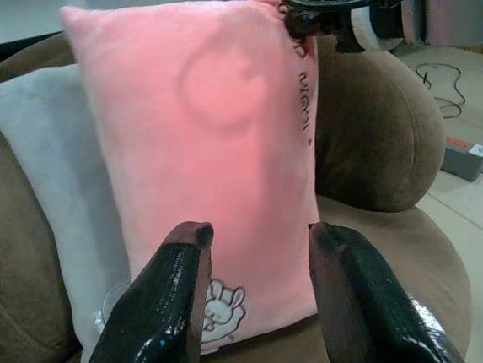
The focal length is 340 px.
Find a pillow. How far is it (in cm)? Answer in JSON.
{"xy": [201, 88], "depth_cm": 33.1}
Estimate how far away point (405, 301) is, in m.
0.062
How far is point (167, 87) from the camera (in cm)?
32.5
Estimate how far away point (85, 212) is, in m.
0.424
